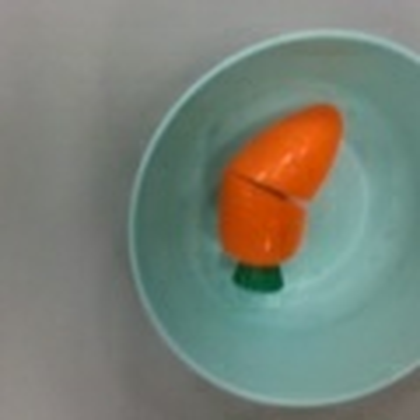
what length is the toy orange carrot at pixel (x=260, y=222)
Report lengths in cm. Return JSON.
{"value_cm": 6.9}
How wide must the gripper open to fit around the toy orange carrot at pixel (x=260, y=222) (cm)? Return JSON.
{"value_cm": 2.7}
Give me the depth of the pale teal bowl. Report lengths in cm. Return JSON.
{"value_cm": 22.2}
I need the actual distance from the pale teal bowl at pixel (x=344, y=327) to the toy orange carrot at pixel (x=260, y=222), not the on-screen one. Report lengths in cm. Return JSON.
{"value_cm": 6.3}
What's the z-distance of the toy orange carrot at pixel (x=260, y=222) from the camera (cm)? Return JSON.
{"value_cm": 19.6}
